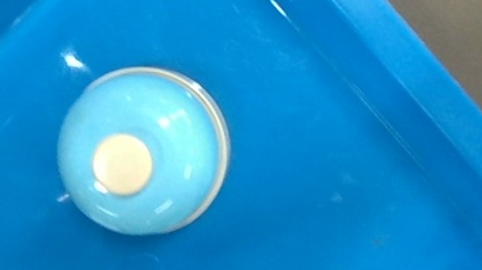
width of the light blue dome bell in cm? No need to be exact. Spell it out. six centimetres
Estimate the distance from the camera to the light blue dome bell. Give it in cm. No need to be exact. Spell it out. seventeen centimetres
